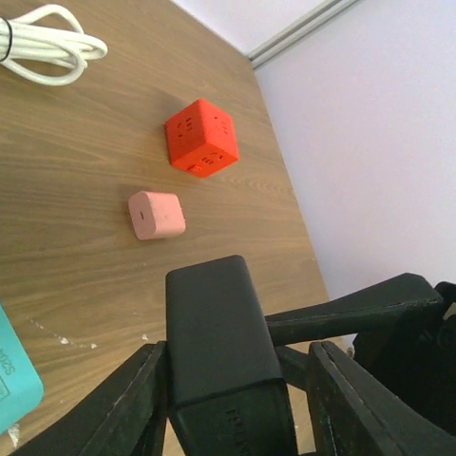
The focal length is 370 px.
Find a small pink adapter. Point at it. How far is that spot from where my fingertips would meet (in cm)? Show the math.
Where the fingertips would meet: pixel (238, 365), depth ≈ 9.5 cm
Small pink adapter: pixel (158, 215), depth ≈ 33.8 cm
Forward = object depth - fingertip depth = 33.8 - 9.5 = 24.3 cm
Right of the fingertips ≈ -7.1 cm
Down from the fingertips ≈ -4.9 cm
Straight-line distance = sqrt(forward^2 + right^2 + down^2) = sqrt(24.3^2 + (-7.1)^2 + (-4.9)^2) = 25.8 cm
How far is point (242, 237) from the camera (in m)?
0.500
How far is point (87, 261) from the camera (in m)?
0.293
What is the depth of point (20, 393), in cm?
19.6
